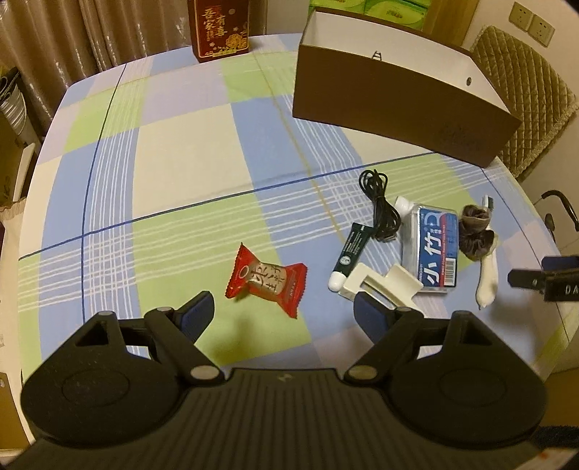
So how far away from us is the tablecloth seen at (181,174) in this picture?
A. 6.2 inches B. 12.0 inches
B
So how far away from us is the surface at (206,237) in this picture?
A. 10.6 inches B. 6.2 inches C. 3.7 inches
A
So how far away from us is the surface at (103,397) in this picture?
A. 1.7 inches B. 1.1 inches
A
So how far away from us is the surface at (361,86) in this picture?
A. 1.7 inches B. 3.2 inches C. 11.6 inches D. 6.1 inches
C
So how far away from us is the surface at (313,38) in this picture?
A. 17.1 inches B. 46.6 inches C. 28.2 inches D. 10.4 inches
A
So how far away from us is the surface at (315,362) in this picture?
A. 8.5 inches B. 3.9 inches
A
